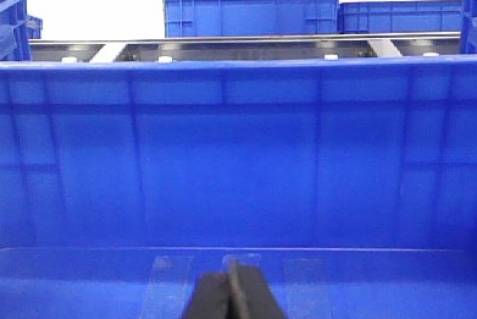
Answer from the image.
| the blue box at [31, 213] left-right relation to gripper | Left |
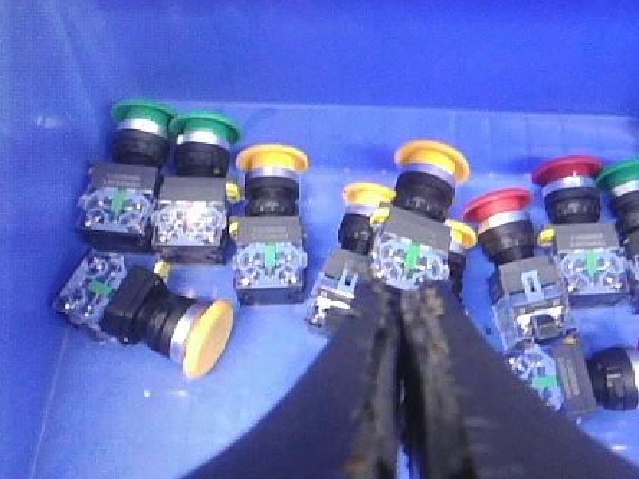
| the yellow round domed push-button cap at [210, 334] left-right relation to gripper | Left |
